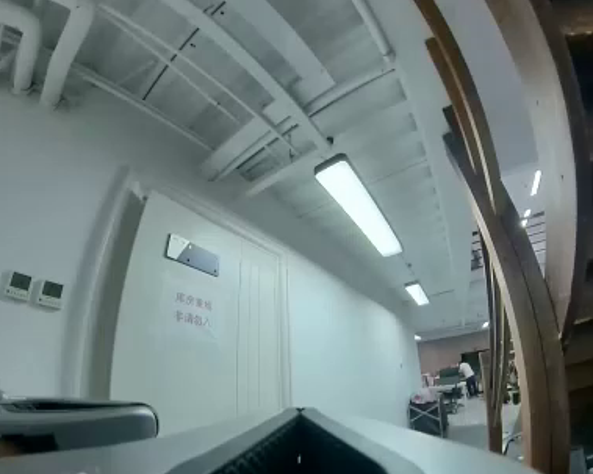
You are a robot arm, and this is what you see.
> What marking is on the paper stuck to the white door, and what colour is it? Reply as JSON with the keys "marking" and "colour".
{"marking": "two lines of Chinese characters", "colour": "red"}
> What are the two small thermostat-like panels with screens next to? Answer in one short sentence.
They are next to each other on the wall, to the left of the door.
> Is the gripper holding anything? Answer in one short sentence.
No, the gripper doesn't appear to be holding anything.
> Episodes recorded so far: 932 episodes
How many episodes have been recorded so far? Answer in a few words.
932 episodes
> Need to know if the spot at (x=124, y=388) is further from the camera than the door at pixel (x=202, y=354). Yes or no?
no
